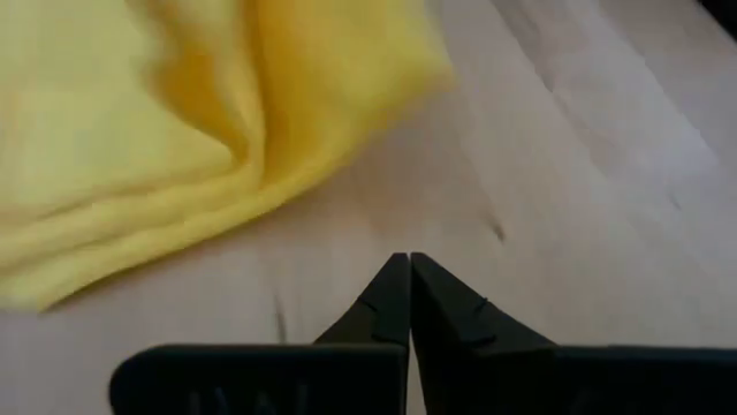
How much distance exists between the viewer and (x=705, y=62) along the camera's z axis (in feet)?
0.544

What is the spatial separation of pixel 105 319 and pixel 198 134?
0.256ft

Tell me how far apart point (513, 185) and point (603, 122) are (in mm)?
51

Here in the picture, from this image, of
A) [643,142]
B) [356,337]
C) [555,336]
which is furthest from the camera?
[643,142]

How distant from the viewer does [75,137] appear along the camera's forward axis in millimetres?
157

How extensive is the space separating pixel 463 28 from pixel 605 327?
0.464ft

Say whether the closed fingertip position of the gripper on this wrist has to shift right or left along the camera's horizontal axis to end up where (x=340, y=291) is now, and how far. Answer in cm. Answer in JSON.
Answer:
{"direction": "left", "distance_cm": 2.1}

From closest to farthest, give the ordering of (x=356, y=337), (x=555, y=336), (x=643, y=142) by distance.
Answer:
(x=356, y=337) → (x=555, y=336) → (x=643, y=142)

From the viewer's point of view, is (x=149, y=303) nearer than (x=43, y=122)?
Yes

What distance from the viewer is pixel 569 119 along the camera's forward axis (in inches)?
6.19

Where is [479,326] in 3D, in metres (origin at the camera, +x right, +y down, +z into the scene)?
(0.019, 0.020, 0.065)

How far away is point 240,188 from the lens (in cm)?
14.4

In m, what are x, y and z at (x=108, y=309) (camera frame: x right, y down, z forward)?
(-0.096, 0.036, 0.134)

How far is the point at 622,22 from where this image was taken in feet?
0.575

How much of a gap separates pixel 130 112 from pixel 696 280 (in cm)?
23.3

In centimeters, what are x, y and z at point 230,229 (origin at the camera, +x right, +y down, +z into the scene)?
(-5.5, 0.7, 14.5)

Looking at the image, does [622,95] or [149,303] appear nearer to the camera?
[149,303]

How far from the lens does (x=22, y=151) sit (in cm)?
15.5

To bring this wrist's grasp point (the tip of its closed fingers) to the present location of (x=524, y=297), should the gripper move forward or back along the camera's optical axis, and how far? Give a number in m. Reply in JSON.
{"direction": "forward", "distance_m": 0.022}

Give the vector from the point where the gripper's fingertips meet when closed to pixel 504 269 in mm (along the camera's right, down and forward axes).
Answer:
(38, 2, 26)

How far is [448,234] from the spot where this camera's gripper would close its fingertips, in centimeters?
3.8

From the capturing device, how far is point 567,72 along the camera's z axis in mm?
166

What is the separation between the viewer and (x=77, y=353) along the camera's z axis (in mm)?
129

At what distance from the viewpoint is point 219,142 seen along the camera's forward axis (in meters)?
0.151

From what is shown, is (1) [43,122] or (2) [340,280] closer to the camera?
(2) [340,280]

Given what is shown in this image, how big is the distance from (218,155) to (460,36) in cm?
12.2

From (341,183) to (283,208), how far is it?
0.081ft
